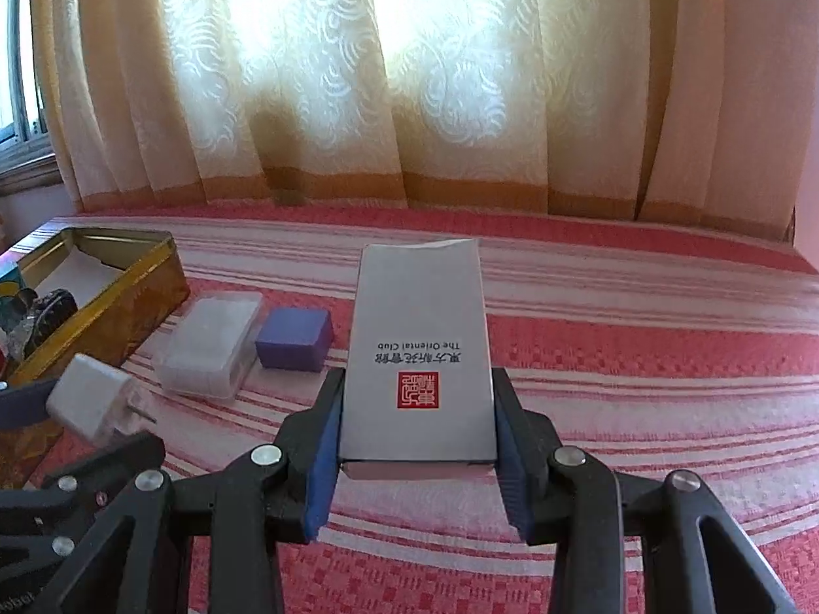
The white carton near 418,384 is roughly 3.9 cm across.
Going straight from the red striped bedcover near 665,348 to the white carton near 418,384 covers 20.6 cm.
